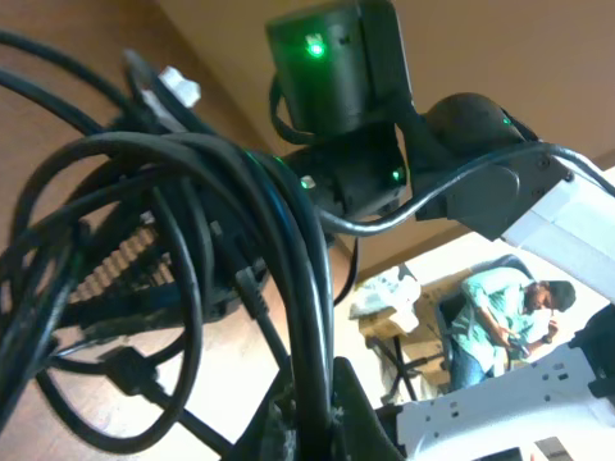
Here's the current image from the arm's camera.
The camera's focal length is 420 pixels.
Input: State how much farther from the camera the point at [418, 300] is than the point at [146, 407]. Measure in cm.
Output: I'd say 225.5 cm.
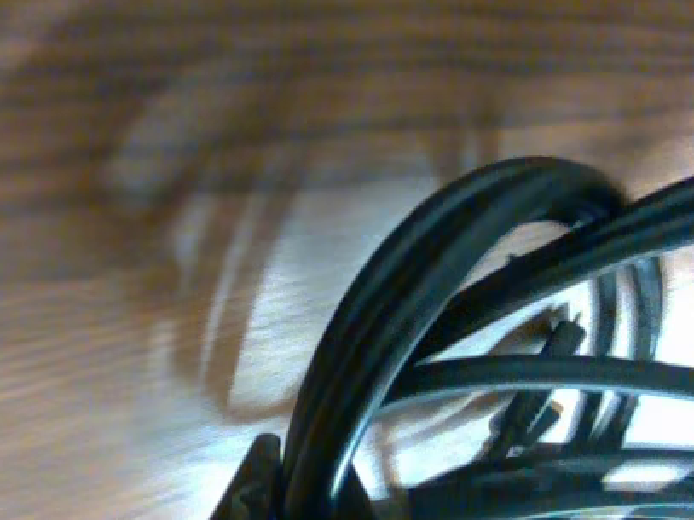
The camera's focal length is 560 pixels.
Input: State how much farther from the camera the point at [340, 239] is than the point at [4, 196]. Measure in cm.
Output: I'd say 4.1 cm.
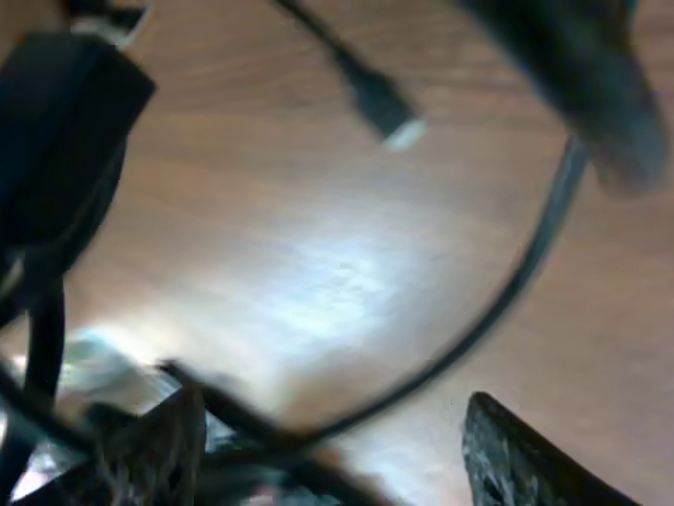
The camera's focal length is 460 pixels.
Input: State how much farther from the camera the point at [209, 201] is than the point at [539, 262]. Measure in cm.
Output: I'd say 18.2 cm.
